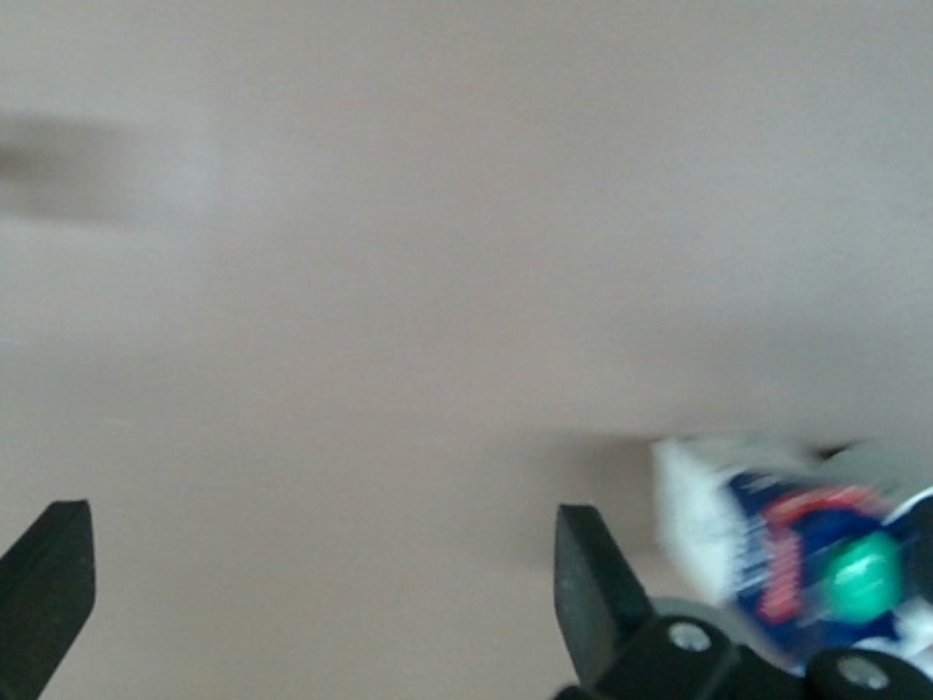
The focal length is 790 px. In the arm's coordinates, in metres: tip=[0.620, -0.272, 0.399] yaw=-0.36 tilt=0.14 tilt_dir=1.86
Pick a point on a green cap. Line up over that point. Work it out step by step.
Green cap: pixel (865, 571)
Spot straight below the gripper: (407, 351)
Error right in the image ≈ 0.217 m
Error up in the image ≈ -0.084 m
Image right, in the arm's axes = (cos(yaw), sin(yaw)) = (cos(-0.36), sin(-0.36)) = (0.936, -0.352)
Image up, in the arm's axes = (-sin(yaw), cos(yaw)) = (0.352, 0.936)
Move = error right * image right + error up * image up = 0.217 * (0.936, -0.352) + (-0.084) * (0.352, 0.936) = (0.174, -0.155) m
Goal = tip + move = (0.620, -0.272) + (0.174, -0.155) = (0.794, -0.427) m
Distance to move = sqrt(0.174^2 + (-0.155)^2) = 0.233 m
Lined up before the move (within 0.02 m)? 0.233 >= 0.02, so no
